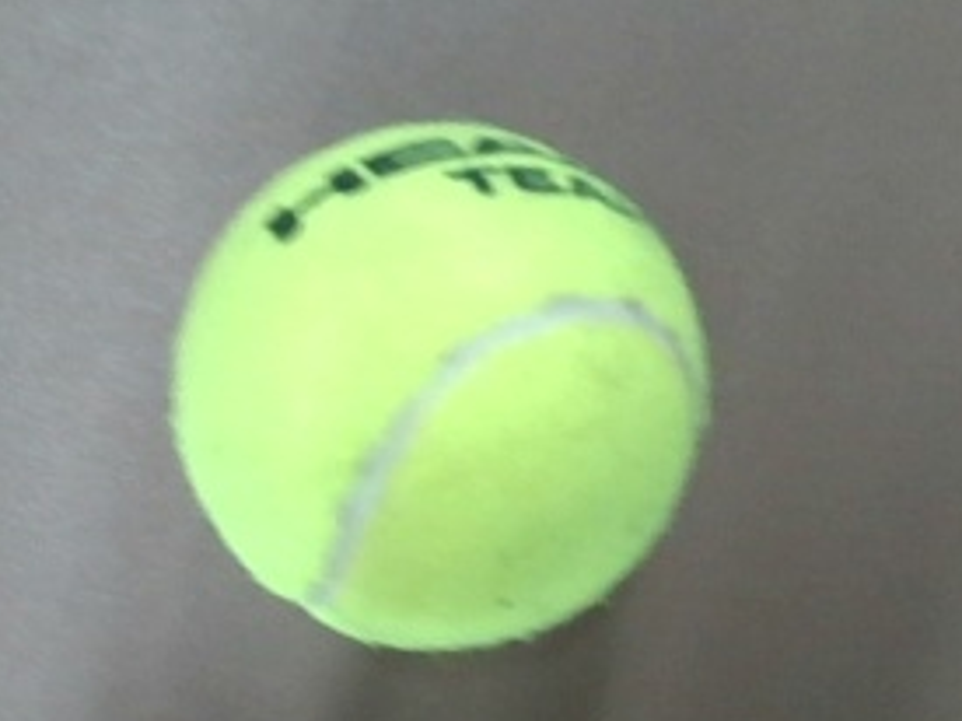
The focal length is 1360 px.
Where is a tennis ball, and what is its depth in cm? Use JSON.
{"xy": [439, 386], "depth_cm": 14.7}
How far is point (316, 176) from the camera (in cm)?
15.8
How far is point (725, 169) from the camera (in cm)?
19.7
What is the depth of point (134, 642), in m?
0.200
